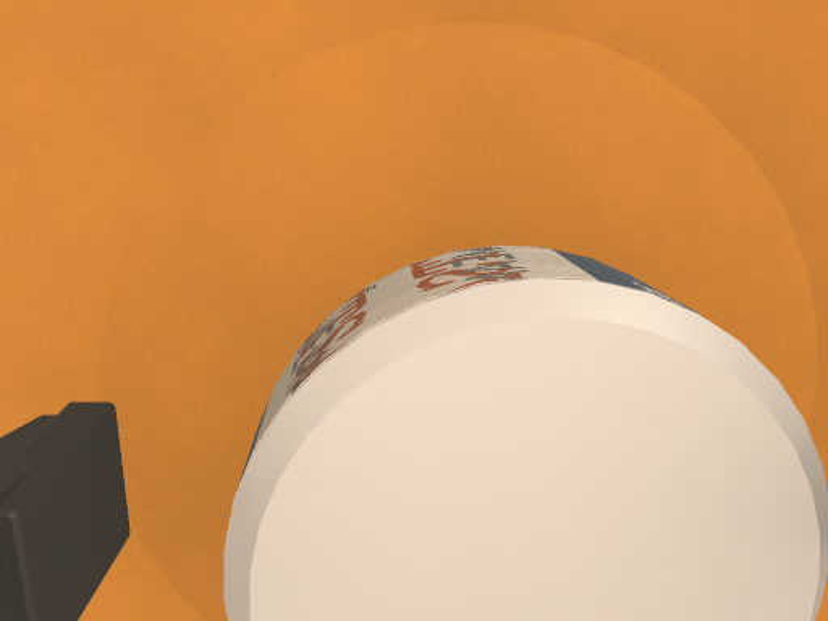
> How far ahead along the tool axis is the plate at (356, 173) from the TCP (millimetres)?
Still 30 millimeters.
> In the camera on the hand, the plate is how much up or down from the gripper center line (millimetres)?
Approximately 36 millimeters up.
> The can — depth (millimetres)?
98 millimeters from the camera.
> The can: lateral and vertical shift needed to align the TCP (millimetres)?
Adjust 5 millimeters to the right and 5 millimeters up.
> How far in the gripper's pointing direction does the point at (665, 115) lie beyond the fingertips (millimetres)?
34 millimeters more.
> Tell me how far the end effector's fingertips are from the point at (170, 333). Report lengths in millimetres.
About 57 millimeters.
